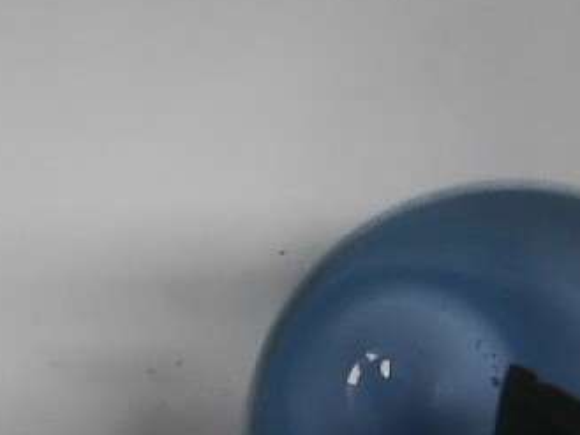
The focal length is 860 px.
<question>Estimate the real-world distance between the spot at (212, 20) and the spot at (182, 391). Round it.</question>
<answer>Around 3 inches.</answer>
<question>does the spot at (55, 131) exceed 16 inches in distance from the camera</question>
<answer>No.</answer>
<question>Can you tell how far the spot at (212, 20) is from the camera? Round it.</question>
<answer>Around 8 inches.</answer>
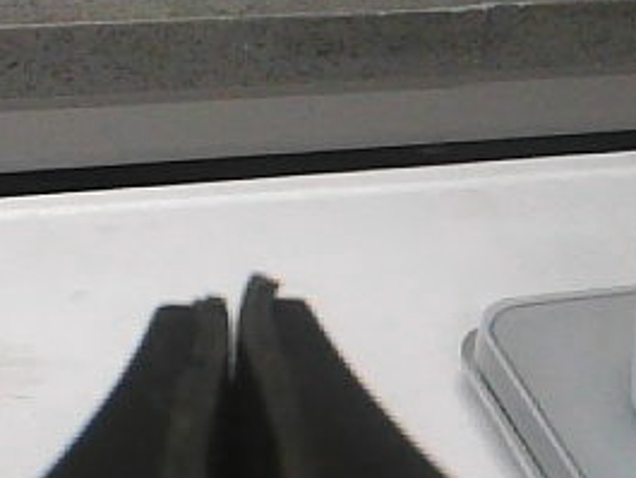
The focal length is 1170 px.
<question>Estimate the real-world distance between the spot at (531, 217) and the spot at (301, 147). Round it.</question>
<answer>Around 5 inches.</answer>
<question>does the spot at (18, 270) exceed 50 inches in distance from the camera</question>
<answer>No.</answer>
<question>Can you tell how far the spot at (301, 147) is from the camera? Round it.</question>
<answer>Around 25 inches.</answer>
